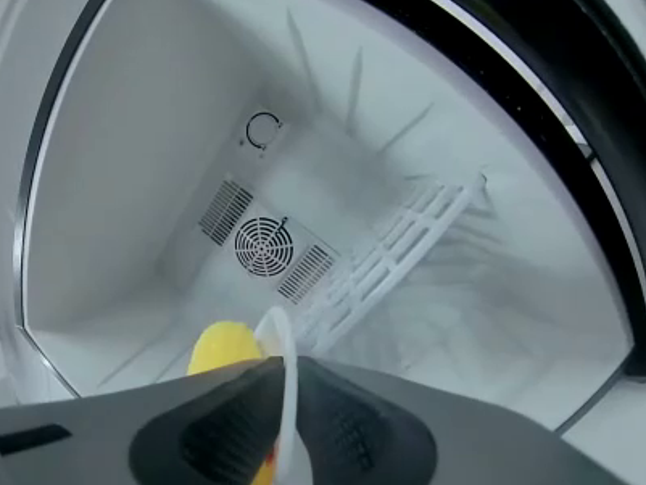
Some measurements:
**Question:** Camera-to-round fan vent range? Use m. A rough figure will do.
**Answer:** 0.32

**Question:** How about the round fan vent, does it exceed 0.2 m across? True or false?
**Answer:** False.

